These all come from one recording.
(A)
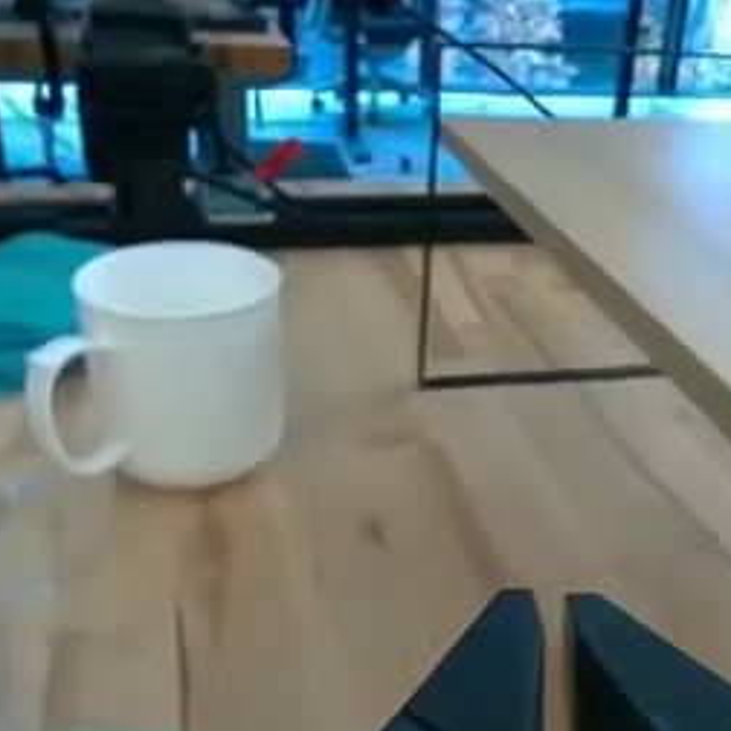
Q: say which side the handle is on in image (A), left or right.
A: left
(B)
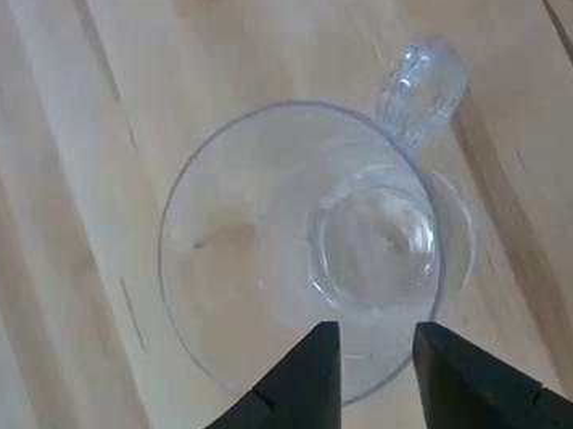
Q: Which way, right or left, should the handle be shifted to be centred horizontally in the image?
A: left
